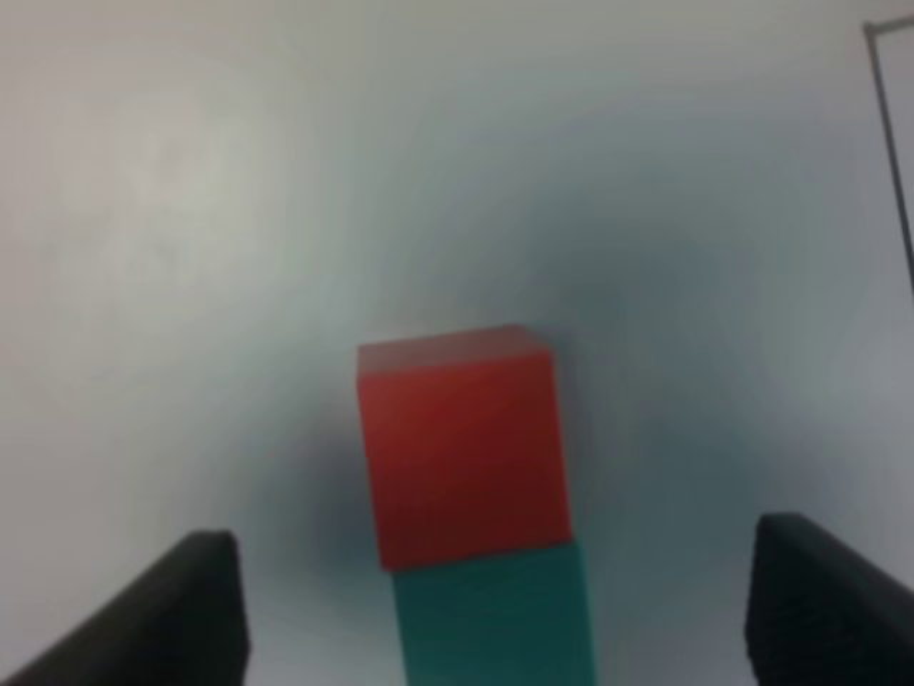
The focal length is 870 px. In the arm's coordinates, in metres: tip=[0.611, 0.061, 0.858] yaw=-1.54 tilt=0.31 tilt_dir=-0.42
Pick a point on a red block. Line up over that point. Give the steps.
Red block: pixel (460, 443)
Where the gripper would land: (420, 453)
Offset right in the picture ~ 0.008 m
Offset up in the picture ~ 0.002 m
Picture right, in the arm's axes = (cos(yaw), sin(yaw)) = (cos(-1.54), sin(-1.54)) = (0.031, -1.000)
Picture up, in the arm's axes = (-sin(yaw), cos(yaw)) = (1.000, 0.031)
Move = offset right * picture right + offset up * picture up = 0.008 * (0.031, -1.000) + 0.002 * (1.000, 0.031) = (0.002, -0.008) m
Target = tip + move = (0.611, 0.061) + (0.002, -0.008) = (0.613, 0.053) m
Distance to move = sqrt(0.002**2 + (-0.008)**2) = 0.008 m
Lined up before the move (within 0.02 m)? 0.008 < 0.02, so yes
